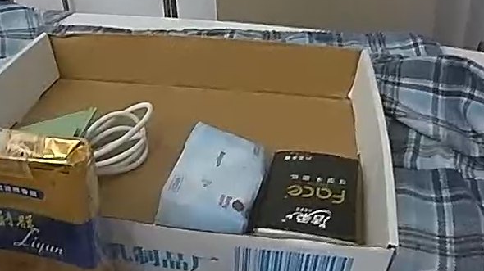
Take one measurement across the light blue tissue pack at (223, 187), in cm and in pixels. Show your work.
Real span: about 4.1 cm
Opposite edges: (172, 171), (254, 198)
Apparent span = sqrt((254 - 172)^2 + (198 - 171)^2) = 86 px
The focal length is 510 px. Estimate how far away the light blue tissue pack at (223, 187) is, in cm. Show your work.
Depth = focal length * real span / apparent span = 510 * 4.1 / 86 = 24.3 cm
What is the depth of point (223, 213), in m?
0.220
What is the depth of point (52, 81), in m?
0.384
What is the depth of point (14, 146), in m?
0.179
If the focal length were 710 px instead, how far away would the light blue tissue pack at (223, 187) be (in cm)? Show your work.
Depth = focal length * real span / apparent span = 710 * 4.1 / 86 = 33.8 cm
